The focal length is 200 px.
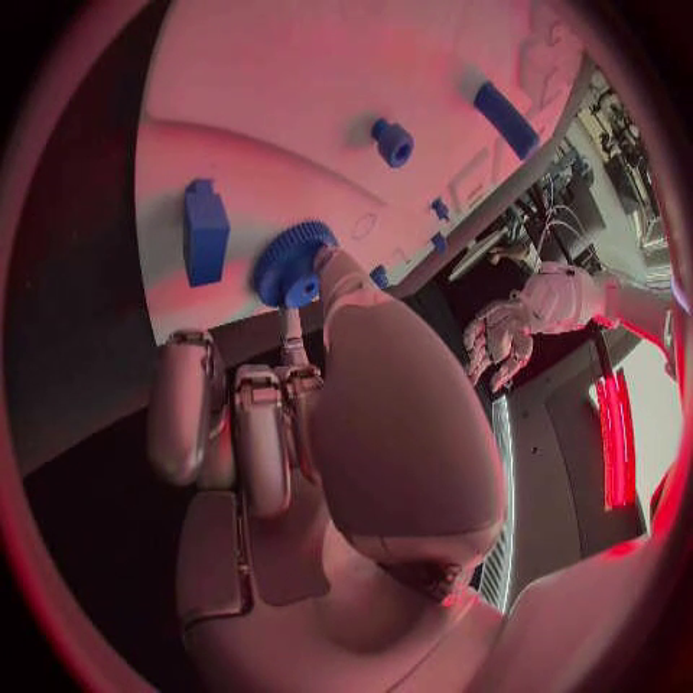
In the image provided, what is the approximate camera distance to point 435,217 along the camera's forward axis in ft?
0.682

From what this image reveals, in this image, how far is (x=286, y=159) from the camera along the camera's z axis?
6.7 centimetres

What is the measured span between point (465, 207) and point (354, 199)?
0.223 m

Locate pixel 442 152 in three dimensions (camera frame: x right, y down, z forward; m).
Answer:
(0.072, -0.109, 0.102)

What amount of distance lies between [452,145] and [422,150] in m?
0.033

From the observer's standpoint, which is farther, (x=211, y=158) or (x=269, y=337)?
(x=269, y=337)

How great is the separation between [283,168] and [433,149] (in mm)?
99

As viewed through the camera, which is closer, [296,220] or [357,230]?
[296,220]

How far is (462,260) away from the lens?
4.445 feet

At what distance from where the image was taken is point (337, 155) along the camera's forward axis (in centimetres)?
7.2

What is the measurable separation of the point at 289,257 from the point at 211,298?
5.5cm

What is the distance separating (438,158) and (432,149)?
1.6 centimetres

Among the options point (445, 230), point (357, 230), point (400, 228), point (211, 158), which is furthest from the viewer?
point (445, 230)

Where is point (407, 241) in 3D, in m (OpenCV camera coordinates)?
(0.085, -0.105, 0.226)

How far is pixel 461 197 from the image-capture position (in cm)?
18.6

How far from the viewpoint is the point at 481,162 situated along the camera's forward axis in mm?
133

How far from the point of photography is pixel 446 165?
11.9cm

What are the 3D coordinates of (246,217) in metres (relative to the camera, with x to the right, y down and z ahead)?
(-0.045, -0.049, 0.080)

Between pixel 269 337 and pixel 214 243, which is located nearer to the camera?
pixel 214 243

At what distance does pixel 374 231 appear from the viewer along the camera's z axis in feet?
0.519

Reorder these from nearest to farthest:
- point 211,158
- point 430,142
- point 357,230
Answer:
point 211,158 → point 430,142 → point 357,230

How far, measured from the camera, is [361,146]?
0.241 ft

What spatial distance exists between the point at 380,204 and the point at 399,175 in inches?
0.90
